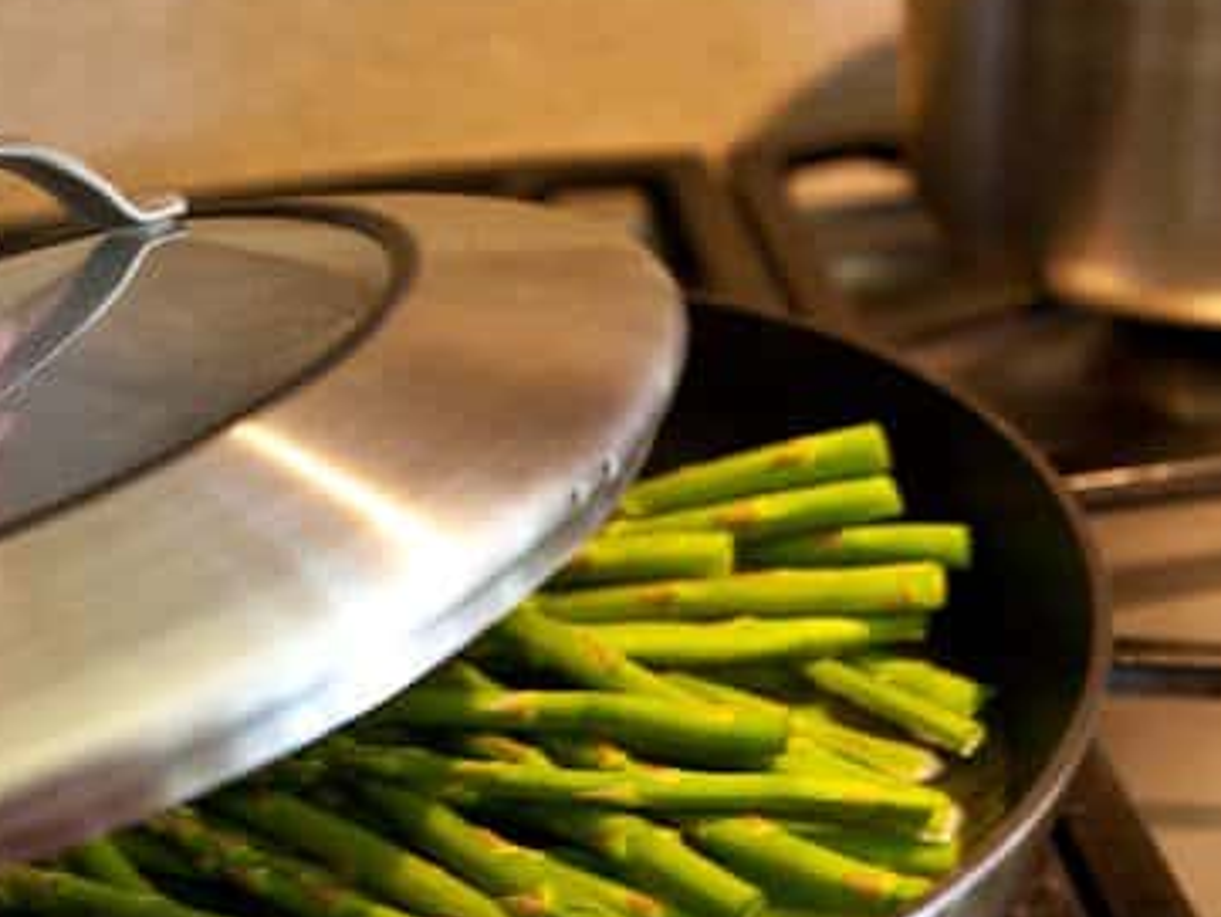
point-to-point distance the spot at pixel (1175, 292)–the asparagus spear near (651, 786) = 276 millimetres
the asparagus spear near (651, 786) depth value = 644 millimetres
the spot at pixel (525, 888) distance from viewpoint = 634 millimetres
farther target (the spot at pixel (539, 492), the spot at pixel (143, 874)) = the spot at pixel (143, 874)
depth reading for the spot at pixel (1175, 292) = 829 millimetres
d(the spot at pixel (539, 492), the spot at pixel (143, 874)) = 159 millimetres
